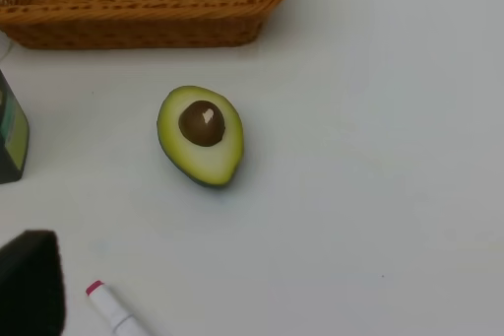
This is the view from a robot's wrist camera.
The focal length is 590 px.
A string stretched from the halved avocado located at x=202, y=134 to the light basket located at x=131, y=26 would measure 5.8 inches.
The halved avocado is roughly 2.9 inches across.
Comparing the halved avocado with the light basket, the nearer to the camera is the halved avocado.
